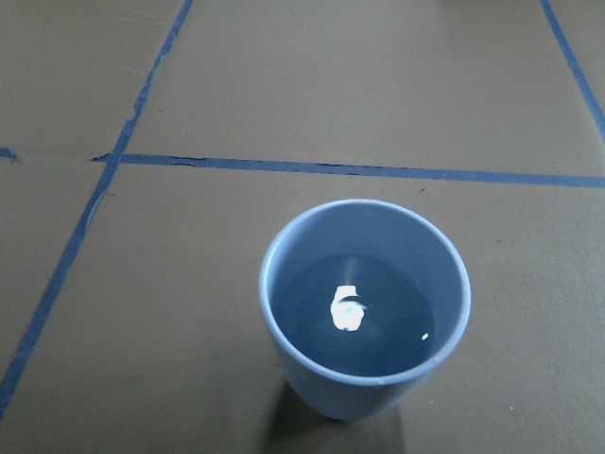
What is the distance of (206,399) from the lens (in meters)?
0.240

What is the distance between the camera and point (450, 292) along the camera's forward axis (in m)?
0.172

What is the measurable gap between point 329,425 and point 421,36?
38.8 centimetres

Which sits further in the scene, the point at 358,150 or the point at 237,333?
the point at 358,150

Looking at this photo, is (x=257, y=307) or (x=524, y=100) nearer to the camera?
(x=257, y=307)

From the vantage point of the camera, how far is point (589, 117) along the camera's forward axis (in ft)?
1.238

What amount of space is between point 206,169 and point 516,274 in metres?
0.235

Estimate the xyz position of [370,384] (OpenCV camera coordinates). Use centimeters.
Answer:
(2.1, 5.1, 14.0)

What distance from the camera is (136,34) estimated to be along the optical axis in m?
0.456

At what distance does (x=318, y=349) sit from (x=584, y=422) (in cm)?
14.8

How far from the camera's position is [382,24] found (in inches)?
18.33

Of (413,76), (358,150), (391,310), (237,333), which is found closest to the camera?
(391,310)

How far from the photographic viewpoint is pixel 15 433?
0.755ft

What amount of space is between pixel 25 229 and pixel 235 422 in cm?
20.4

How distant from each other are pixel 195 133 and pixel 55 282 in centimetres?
15.8

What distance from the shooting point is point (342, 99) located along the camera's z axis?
1.287 feet

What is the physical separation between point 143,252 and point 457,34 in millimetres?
378

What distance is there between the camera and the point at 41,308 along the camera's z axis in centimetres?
27.2

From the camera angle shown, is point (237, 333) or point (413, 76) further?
point (413, 76)

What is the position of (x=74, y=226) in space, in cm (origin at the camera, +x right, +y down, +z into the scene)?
(-16.3, 0.1, 31.0)

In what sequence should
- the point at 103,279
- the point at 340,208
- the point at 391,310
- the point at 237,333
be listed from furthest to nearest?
1. the point at 103,279
2. the point at 237,333
3. the point at 391,310
4. the point at 340,208

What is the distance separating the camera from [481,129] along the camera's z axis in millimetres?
369

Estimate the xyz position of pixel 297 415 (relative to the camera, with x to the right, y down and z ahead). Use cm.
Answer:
(-0.3, 10.2, 23.5)
